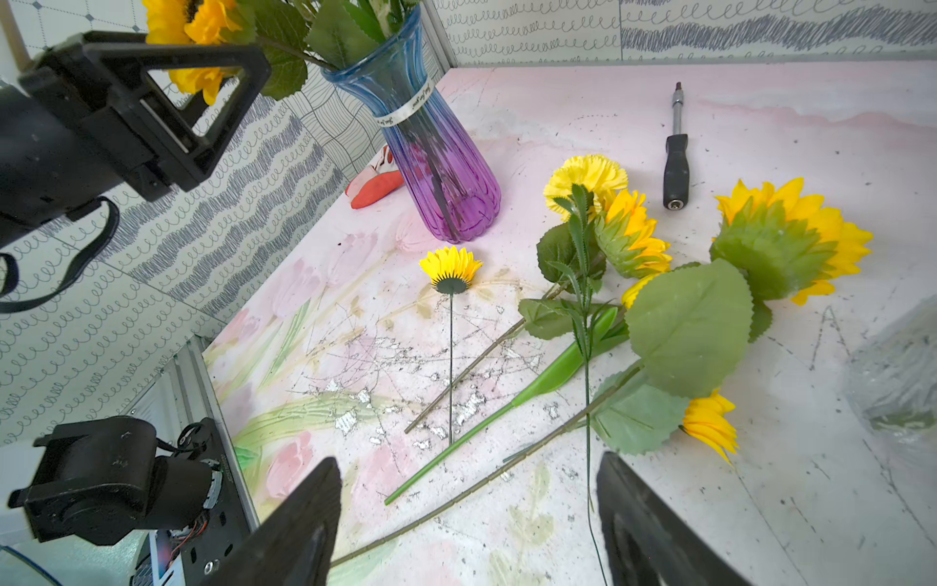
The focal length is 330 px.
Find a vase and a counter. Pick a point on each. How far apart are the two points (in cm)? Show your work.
Vase: at (440, 172), depth ≈ 34.6 cm
Counter: at (760, 127), depth ≈ 33.1 cm
Gap across the image ≈ 32.7 cm
Depth gap = 34.6 − 33.1 = 1.5 cm
Total distance = √(gap across the image² + depth gap²) = √(32.7² + 1.5²) = 32.7 cm
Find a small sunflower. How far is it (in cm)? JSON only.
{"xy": [452, 266], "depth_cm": 35.7}
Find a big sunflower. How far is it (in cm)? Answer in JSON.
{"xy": [791, 238], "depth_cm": 20.7}
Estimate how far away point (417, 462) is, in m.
0.31
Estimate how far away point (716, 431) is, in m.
0.20
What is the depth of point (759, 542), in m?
0.20
